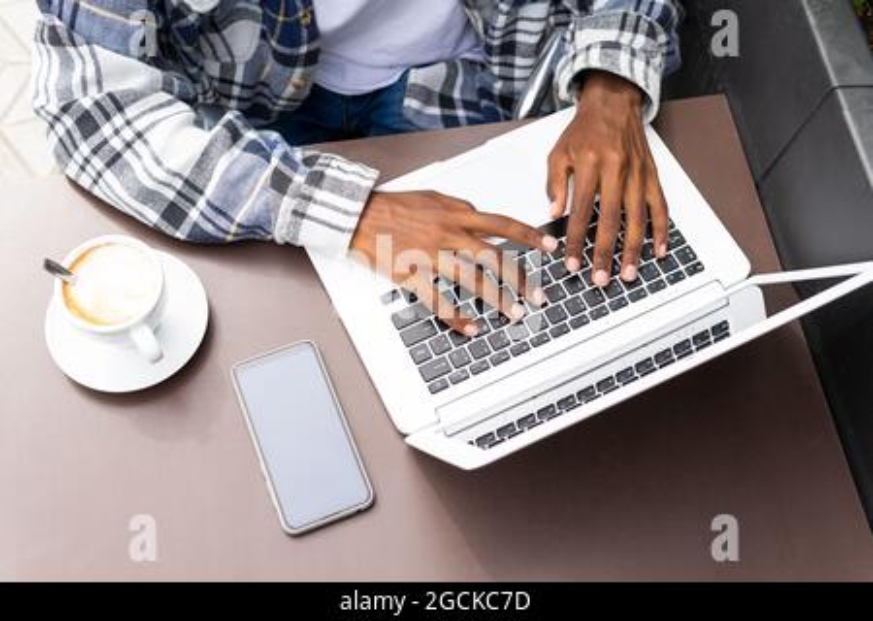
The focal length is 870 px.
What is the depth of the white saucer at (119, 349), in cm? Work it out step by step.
Edges: (52, 359), (207, 297)
Actual size across the line of sight ≈ 13.6 cm
Size in the image = √((207 − 52)² + (359 − 297)²) = 167 px
Depth = focal length × actual size / size in the image = 870 × 13.6 / 167 = 70.9 cm
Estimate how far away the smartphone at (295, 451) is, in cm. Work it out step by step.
Edges: (268, 352), (334, 523)
Actual size across the line of sight ≈ 14.6 cm
Size in the image = √((334 − 268)² + (523 − 352)²) = 183 px
Depth = focal length × actual size / size in the image = 870 × 14.6 / 183 = 69.4 cm
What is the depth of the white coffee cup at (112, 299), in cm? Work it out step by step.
Edges: (144, 243), (144, 359)
Actual size across the line of sight ≈ 9.2 cm
Size in the image = 359 − 243 = 116 px
Depth = focal length × actual size / size in the image = 870 × 9.2 / 116 = 69.0 cm
